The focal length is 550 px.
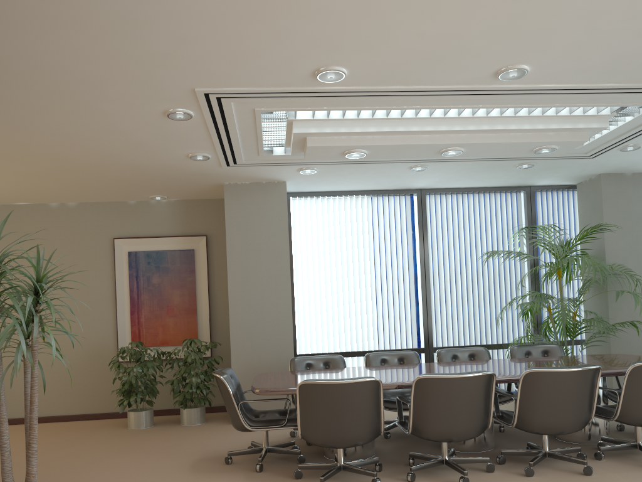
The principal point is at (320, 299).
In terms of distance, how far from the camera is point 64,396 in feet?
25.2

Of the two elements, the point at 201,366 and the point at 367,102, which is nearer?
the point at 367,102

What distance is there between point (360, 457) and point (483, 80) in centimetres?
331

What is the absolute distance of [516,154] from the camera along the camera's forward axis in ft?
18.4

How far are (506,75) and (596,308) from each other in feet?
15.5

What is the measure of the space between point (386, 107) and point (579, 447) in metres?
3.29

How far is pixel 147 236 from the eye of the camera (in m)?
7.77

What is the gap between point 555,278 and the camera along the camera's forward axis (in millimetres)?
7660

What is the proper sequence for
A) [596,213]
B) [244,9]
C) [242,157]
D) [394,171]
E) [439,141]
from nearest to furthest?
[244,9], [439,141], [242,157], [394,171], [596,213]

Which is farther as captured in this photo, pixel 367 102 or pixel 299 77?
pixel 367 102

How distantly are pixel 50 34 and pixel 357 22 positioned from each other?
179 centimetres

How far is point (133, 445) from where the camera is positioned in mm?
5992

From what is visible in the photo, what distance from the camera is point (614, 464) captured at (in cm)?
452

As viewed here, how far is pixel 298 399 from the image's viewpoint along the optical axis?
4.20 metres

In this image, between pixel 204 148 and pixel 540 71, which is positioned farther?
pixel 204 148

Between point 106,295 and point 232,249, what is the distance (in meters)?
2.12

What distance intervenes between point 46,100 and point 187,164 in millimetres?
1993

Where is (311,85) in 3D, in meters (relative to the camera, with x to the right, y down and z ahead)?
(-0.07, -1.59, 4.12)

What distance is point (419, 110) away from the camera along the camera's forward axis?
478 cm

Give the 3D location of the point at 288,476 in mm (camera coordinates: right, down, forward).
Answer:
(-274, 1470, 4603)

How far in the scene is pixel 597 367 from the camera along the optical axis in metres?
4.20

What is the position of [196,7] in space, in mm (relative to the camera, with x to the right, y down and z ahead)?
(-678, -1591, 3014)

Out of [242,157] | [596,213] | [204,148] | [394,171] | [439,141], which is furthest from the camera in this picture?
[596,213]
